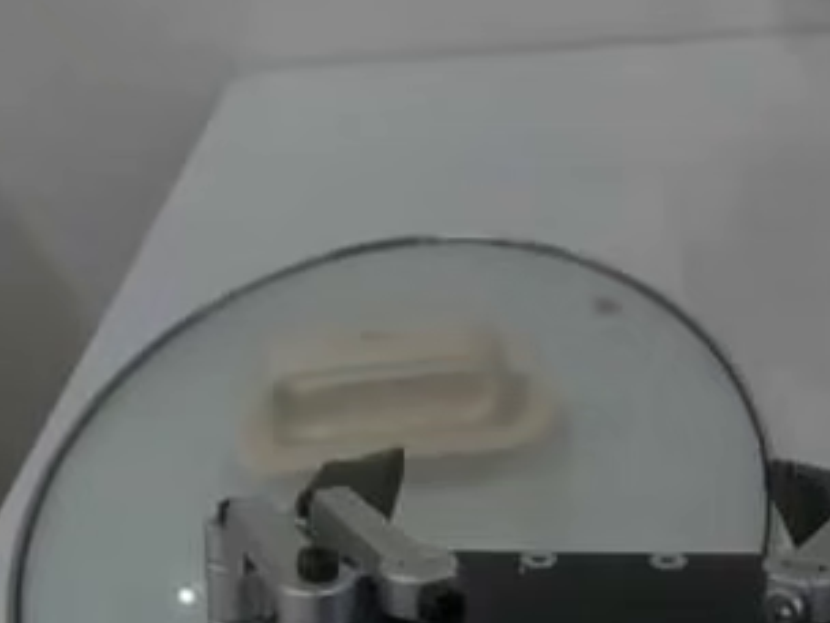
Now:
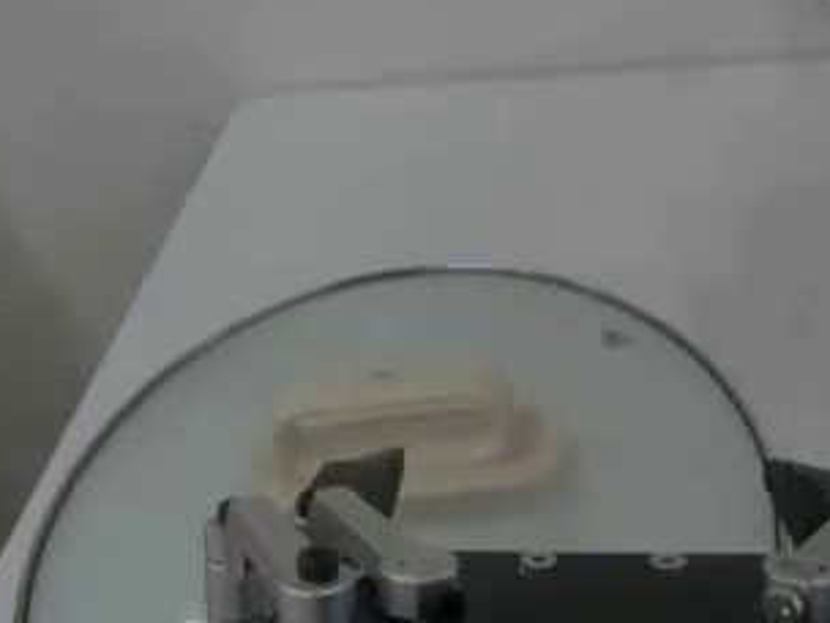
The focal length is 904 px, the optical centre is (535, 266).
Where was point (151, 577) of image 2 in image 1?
[144, 540]
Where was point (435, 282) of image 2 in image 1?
[428, 252]
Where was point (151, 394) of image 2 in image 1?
[144, 363]
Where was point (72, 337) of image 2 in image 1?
[67, 314]
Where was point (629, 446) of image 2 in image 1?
[621, 412]
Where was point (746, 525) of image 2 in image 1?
[738, 492]
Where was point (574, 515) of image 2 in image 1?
[566, 478]
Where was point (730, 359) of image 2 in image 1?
[723, 327]
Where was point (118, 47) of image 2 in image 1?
[111, 21]
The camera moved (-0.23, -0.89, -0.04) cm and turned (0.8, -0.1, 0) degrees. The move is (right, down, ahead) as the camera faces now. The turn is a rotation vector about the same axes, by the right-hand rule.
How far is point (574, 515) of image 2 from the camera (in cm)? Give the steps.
Same point in image 1: (566, 478)
Lens distortion: small
With the camera's turn undone = (566, 478) rotated by (-0.8, 0.1, 0) degrees = (568, 491)
Shift in y = 491 - 515 = -24 px
Pixels from centre = 491 - 266 = 225 px
Depth = (focal length * move down - pixels from centre * move ahead) / shift = (904 * (-0.89) - 225 * (-0.04)) / (-24) = (-804.56 - (-9)) / (-24) = -795.56 / (-24) = 33.1 cm
